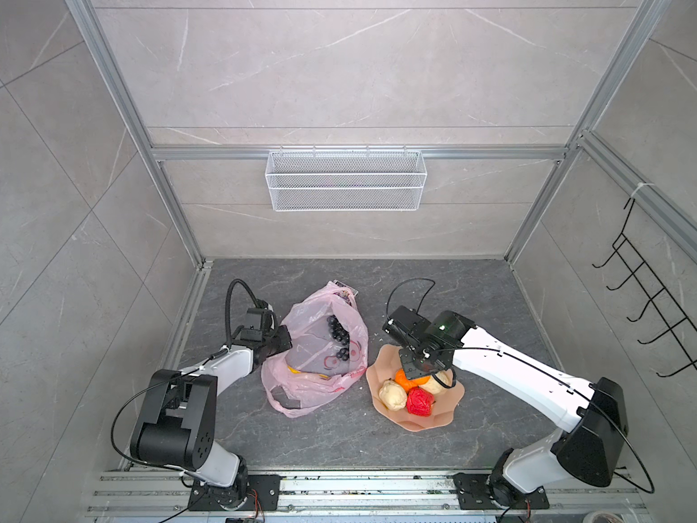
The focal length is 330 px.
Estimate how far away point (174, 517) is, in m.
0.614
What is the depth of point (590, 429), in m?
0.401
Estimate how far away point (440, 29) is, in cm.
72.9
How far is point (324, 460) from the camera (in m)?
0.798
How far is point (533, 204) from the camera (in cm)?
108.6
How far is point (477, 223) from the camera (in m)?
1.155
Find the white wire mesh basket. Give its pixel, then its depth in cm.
(291, 187), 95.5 cm
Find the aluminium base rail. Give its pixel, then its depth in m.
(603, 504), 0.746 m
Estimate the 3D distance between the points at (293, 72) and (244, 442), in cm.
91.8
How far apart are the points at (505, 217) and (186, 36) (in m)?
1.057
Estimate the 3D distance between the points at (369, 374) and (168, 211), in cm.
82.2
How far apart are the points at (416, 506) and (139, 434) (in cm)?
60.9
